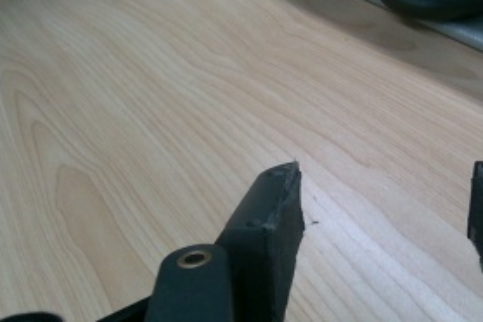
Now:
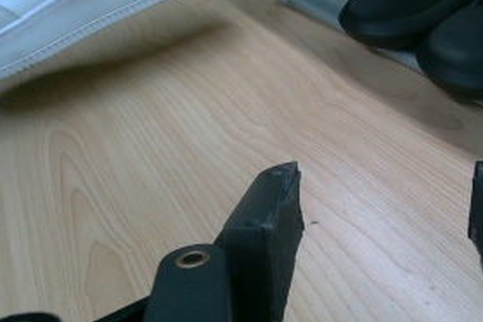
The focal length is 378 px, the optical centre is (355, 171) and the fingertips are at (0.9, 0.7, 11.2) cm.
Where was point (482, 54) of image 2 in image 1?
out of view
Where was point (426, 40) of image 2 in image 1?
out of view
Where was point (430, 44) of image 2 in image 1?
out of view
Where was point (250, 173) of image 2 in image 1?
[215, 97]
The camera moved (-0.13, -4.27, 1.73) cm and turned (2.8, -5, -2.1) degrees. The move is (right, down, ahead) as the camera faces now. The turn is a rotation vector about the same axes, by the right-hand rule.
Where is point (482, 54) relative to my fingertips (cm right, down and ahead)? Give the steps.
In image 1: out of view, so can't triangulate
Depth by eye ≈ 23.0 cm
Right of the camera = (x - centre x) · depth / focal length = (482 - 355) · 23.0 / 378 = 7.7 cm
Down from the camera = (y - centre y) · depth / focal length = (54 - 171) · 23.0 / 378 = -7.1 cm
From the fingertips = (right, down, depth) - fingertips = (7.7, -7.1, 23.0) - (0.9, 0.7, 11.2) = (6.8, -7.8, 11.8) cm
Between the fingers? no
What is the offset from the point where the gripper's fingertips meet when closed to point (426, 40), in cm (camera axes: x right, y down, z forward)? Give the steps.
In image 1: out of view, so can't triangulate
Depth by eye ≈ 25.0 cm
Right of the camera = (x - centre x) · depth / focal length = (426 - 355) · 25.0 / 378 = 4.7 cm
Down from the camera = (y - centre y) · depth / focal length = (40 - 171) · 25.0 / 378 = -8.7 cm
From the fingertips = (right, down, depth) - fingertips = (4.7, -8.7, 25.0) - (0.9, 0.7, 11.2) = (3.8, -9.4, 13.8) cm
Between the fingers? no
